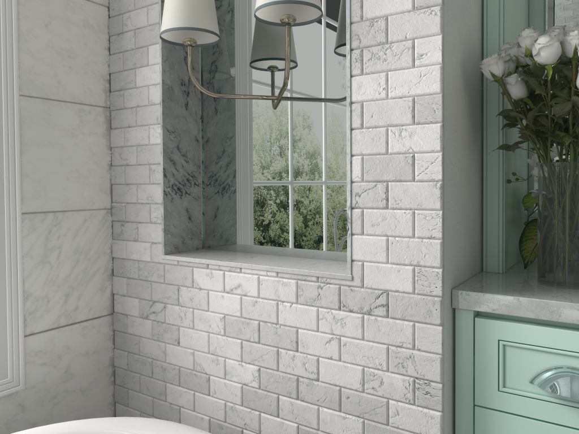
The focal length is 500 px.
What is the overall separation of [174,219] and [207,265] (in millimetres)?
238

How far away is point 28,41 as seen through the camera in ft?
5.16

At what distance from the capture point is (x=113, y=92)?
1.81m

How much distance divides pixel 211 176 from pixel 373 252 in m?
0.76

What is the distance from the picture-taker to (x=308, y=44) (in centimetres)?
155

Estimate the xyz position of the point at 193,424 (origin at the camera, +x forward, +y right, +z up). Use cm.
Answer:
(162, -31, -74)

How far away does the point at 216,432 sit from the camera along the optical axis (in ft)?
5.11

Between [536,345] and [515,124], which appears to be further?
[515,124]

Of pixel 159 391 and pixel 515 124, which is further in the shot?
pixel 159 391

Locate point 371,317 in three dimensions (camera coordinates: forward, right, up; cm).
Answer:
(125, 20, -31)

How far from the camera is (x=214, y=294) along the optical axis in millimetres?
1552

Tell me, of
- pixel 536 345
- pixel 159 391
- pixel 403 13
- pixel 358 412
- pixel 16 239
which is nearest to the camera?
pixel 536 345

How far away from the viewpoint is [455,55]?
4.02 feet

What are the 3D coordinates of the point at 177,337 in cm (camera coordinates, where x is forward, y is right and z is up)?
(165, -37, -46)

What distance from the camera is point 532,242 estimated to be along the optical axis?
143 cm

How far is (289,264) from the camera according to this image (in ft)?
4.80

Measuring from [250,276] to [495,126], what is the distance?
32.3 inches

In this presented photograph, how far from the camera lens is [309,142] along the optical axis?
1.56 m

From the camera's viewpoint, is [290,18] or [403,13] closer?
[403,13]

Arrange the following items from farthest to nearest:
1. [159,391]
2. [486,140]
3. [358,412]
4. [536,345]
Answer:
1. [159,391]
2. [486,140]
3. [358,412]
4. [536,345]

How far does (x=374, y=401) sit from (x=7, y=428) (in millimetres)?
1125

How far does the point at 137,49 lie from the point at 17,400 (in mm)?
1196

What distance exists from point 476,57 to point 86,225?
1.37 meters
